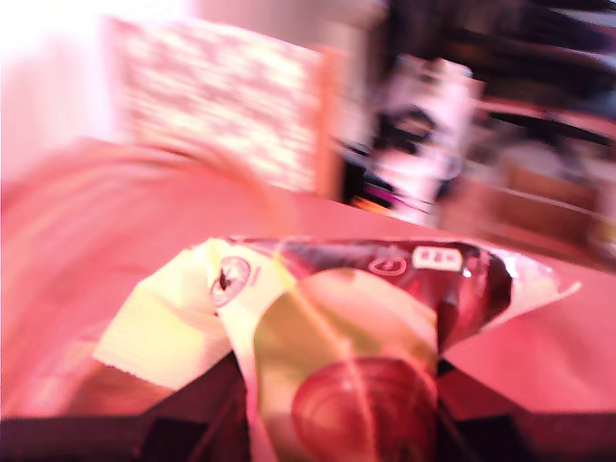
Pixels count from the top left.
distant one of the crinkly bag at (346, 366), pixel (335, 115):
pixel (335, 115)
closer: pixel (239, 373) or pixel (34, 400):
pixel (239, 373)
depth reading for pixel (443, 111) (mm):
1540
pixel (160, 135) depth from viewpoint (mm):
639
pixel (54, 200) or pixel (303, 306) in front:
pixel (303, 306)
